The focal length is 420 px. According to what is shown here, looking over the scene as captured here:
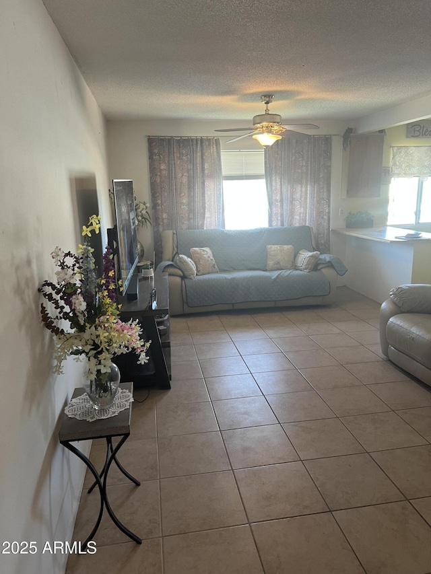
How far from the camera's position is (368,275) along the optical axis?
18.5ft

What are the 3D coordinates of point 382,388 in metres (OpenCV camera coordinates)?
(1.23, 0.75, 3.10)

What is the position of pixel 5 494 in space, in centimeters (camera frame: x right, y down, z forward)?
(-57, 56, 113)

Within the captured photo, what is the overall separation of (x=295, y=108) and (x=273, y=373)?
3004 mm

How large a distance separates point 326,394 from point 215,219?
10.9 ft

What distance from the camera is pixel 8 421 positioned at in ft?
3.91

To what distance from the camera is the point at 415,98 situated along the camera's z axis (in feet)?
14.0

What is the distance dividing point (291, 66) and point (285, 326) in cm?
256

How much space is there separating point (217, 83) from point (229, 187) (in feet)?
7.97

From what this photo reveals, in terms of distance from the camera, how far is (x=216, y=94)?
3834mm

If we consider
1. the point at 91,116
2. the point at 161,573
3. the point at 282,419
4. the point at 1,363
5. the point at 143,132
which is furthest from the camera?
the point at 143,132

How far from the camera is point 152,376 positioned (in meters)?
3.17

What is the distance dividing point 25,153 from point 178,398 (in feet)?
6.73

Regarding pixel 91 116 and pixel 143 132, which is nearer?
pixel 91 116

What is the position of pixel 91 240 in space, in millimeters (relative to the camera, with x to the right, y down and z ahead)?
(-919, -344, 3105)

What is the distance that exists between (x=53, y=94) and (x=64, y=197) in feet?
1.64

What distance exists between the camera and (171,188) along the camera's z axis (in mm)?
5547

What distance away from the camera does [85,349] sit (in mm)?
1602

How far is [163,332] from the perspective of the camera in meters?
3.45

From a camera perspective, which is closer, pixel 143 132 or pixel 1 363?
pixel 1 363

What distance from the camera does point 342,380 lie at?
324cm

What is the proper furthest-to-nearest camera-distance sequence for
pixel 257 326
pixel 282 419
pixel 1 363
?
pixel 257 326 → pixel 282 419 → pixel 1 363

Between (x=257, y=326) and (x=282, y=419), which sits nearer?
(x=282, y=419)
